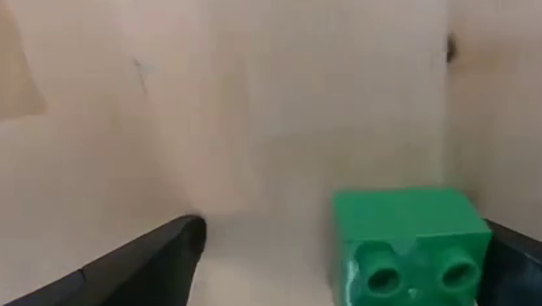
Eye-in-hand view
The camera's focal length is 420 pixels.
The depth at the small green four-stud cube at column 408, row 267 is 8.8 centimetres.
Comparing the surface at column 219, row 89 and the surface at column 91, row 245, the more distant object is the surface at column 91, row 245.
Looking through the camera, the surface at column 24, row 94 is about 9.9 centimetres away.
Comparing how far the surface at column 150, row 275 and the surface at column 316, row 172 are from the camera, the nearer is the surface at column 150, row 275.
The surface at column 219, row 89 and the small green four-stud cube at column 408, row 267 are 5.8 centimetres apart.
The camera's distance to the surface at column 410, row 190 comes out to 10.7 centimetres.
